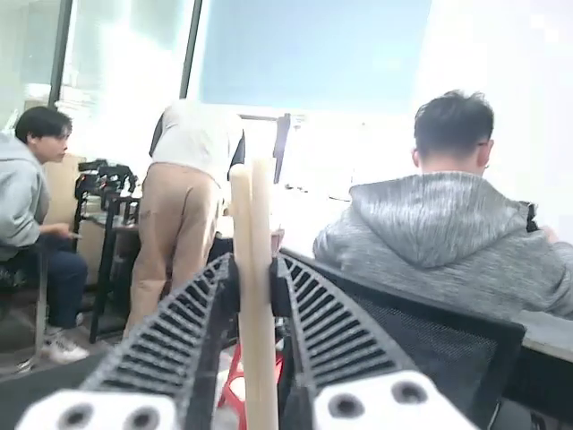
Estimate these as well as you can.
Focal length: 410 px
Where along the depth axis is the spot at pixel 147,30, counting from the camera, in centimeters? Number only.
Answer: 303.4
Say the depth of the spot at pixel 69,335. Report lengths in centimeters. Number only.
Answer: 202.4
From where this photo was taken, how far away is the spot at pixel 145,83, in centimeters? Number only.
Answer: 305.7
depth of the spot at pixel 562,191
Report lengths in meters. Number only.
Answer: 1.717
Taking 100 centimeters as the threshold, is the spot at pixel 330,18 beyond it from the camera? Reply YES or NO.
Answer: YES
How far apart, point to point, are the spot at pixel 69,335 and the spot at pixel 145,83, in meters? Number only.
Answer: 1.876
